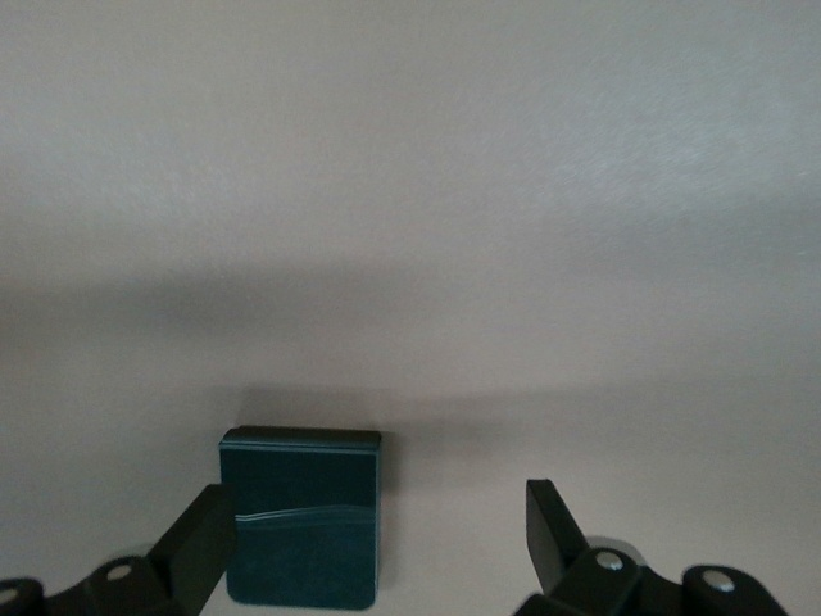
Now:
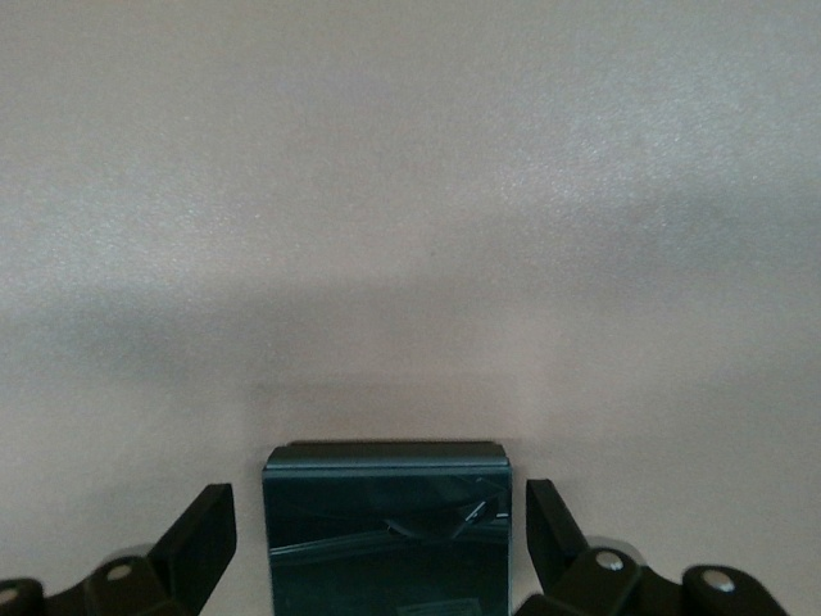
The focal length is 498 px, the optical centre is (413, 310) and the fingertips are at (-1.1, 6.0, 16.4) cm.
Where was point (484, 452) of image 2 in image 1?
[364, 439]
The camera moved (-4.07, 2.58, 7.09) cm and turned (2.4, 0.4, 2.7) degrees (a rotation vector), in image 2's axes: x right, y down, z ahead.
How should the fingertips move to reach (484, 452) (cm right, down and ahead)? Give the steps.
Match in image 1: (364, 439)
Lens distortion: small
With the camera's turn undone = (364, 439) rotated by (-2.4, -0.4, -2.7) degrees = (367, 464)
Disparity in x = 367 - 484 = -117 px
Pixels from centre = 367 - 413 = -46 px
Depth = (focal length * move right - pixels from centre * move ahead) / disparity = (498 * (-4.07) - (-46) * 7.09) / (-117) = (-2026.86 - (-326.14)) / (-117) = -1700.72 / (-117) = 14.5 cm
Right of the camera = (x - centre x) * depth / focal length = (484 - 413) * 14.5 / 498 = 2.1 cm
Down from the camera = (y - centre y) * depth / focal length = (452 - 310) * 14.5 / 498 = 4.1 cm
From the fingertips = (right, down, depth) - fingertips = (2.1, 4.1, 14.5) - (-1.1, 6.0, 16.4) = (3.2, -1.9, -1.9) cm
Would the fingertips close on that exact spot? no
